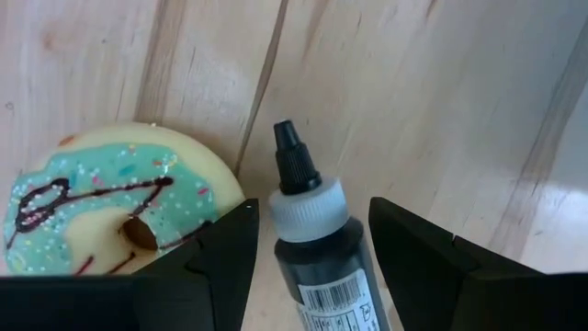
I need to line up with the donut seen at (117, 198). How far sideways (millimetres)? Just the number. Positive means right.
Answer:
-67
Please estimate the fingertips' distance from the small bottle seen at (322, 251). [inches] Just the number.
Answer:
0.8
